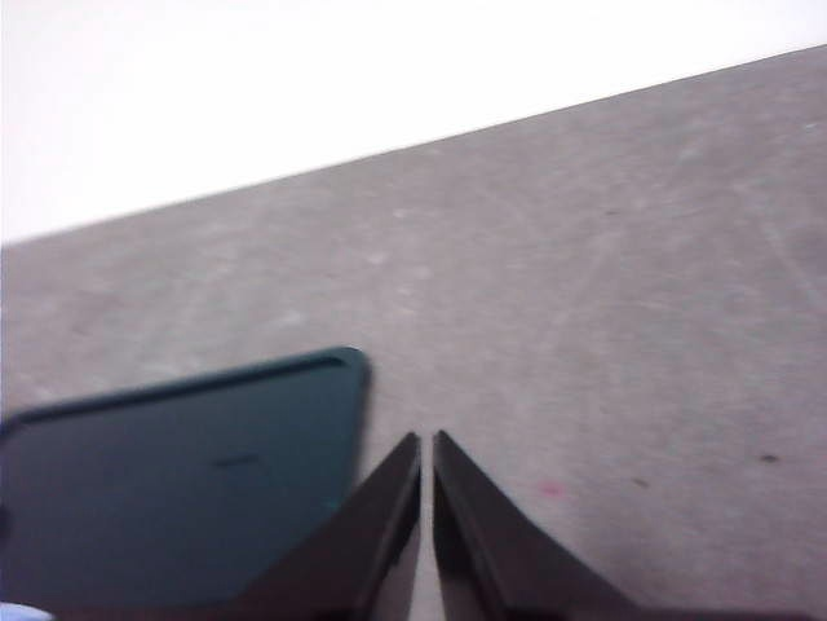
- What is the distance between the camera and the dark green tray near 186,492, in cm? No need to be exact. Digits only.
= 30
